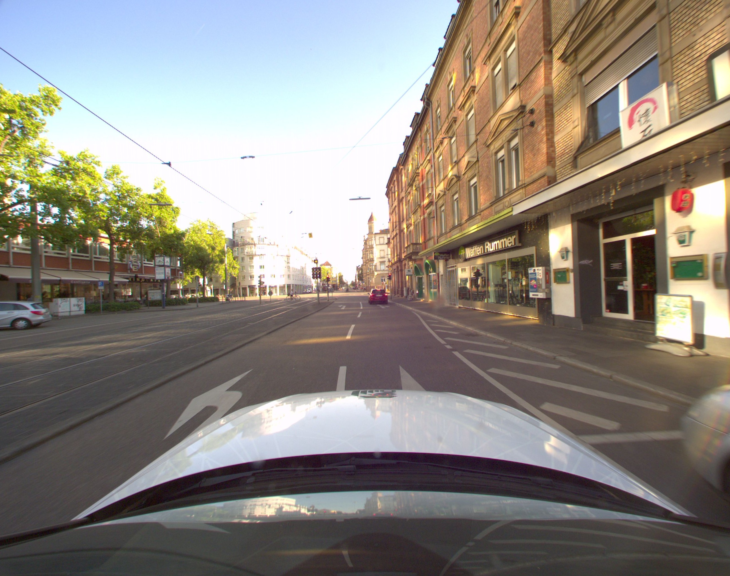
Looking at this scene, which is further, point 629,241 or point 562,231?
point 562,231

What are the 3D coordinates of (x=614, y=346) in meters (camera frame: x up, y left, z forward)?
(-1.30, -5.31, 5.94)

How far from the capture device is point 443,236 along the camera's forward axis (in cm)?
1946

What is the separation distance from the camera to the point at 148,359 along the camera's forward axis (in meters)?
6.12

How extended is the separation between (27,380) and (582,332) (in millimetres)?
12280

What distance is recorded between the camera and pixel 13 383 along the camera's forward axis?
4.70 metres

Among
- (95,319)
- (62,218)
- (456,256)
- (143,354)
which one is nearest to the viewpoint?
(143,354)

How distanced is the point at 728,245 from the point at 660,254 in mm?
1064

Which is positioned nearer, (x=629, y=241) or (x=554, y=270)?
(x=629, y=241)

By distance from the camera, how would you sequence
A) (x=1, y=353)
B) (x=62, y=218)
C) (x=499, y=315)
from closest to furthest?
(x=1, y=353) < (x=499, y=315) < (x=62, y=218)

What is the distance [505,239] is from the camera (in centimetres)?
1108

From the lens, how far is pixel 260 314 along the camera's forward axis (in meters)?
17.0

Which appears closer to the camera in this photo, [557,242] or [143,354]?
[143,354]

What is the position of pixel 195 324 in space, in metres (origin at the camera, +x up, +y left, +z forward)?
(-1.78, 8.29, 12.92)

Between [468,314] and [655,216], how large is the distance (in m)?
8.06

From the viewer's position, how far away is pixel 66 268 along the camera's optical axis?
84.7 ft

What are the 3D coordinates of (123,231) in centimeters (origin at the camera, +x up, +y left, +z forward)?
(524, 2399, 2658)

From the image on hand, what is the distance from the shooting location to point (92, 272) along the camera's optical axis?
28.7 m

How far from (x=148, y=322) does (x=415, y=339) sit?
16664mm

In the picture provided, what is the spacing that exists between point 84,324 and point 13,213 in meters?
8.91

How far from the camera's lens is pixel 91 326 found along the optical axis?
49.6 feet

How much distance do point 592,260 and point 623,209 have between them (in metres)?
1.54

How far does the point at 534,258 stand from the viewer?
9639mm
